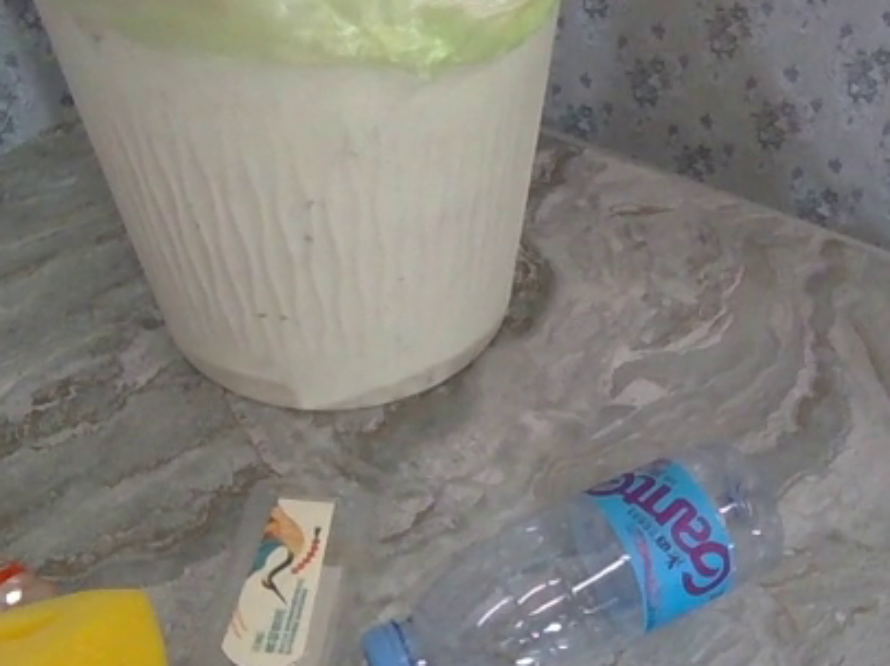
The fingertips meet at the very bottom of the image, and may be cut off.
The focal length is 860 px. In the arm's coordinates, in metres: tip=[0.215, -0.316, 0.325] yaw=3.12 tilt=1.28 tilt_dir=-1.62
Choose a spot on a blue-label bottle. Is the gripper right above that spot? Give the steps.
Blue-label bottle: pixel (599, 583)
Where the gripper would land: below the image
Error right in the image: about 0.030 m
Error up in the image: about 0.152 m
Image right, in the arm's axes = (cos(yaw), sin(yaw)) = (cos(3.12), sin(3.12)) = (-1.000, 0.022)
Image up, in the arm's axes = (-sin(yaw), cos(yaw)) = (-0.022, -1.000)
Move = error right * image right + error up * image up = 0.030 * (-1.000, 0.022) + 0.152 * (-0.022, -1.000) = (-0.033, -0.151) m
New position = tip + move = (0.215, -0.316) + (-0.033, -0.151) = (0.182, -0.467) m
Length of the move = sqrt((-0.033)^2 + (-0.151)^2) = 0.155 m
Lined up (within 0.02 m)? 0.155 >= 0.02, so no
